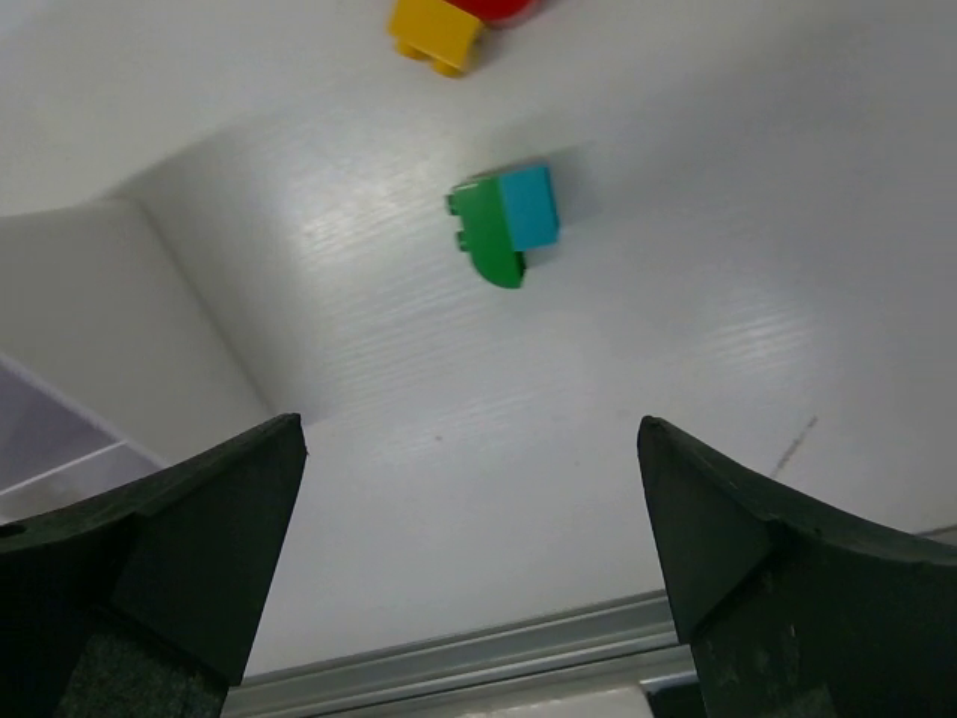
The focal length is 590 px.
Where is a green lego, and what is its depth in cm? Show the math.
Position in the image: (473, 201)
Opposite edges: (468, 181), (502, 286)
Span in the image = √((502 − 468)² + (286 − 181)²) = 110 px
Actual span ≈ 4.6 cm
Depth = focal length × actual span / span in the image = 590 × 4.6 / 110 = 24.7 cm
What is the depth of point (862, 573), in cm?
5.9
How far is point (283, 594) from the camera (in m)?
0.384
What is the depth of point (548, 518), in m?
0.334
